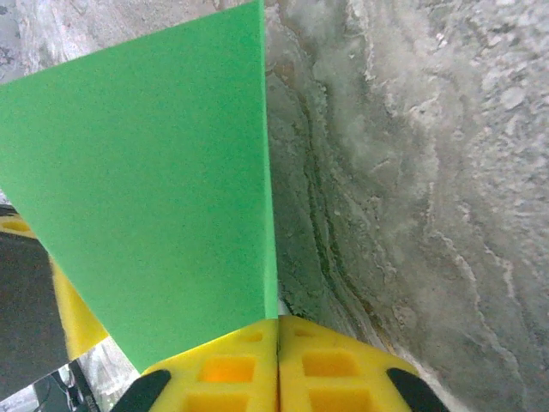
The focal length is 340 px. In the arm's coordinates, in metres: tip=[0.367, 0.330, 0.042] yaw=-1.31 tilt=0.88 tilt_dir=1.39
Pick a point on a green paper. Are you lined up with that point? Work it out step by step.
Green paper: at (134, 154)
Spot straight below the gripper: (331, 309)
Error right in the picture ~ -0.026 m
Error up in the picture ~ 0.049 m
Picture right, in the arm's axes = (cos(yaw), sin(yaw)) = (cos(-1.31), sin(-1.31)) = (0.258, -0.966)
Picture up, in the arm's axes = (-sin(yaw), cos(yaw)) = (0.966, 0.258)
Move = error right * picture right + error up * picture up = -0.026 * (0.258, -0.966) + 0.049 * (0.966, 0.258) = (0.041, 0.038) m
New position = tip + move = (0.367, 0.330) + (0.041, 0.038) = (0.408, 0.368) m
Distance to move = sqrt(0.041**2 + 0.038**2) = 0.056 m
Lined up (within 0.02 m)? 0.056 >= 0.02, so no
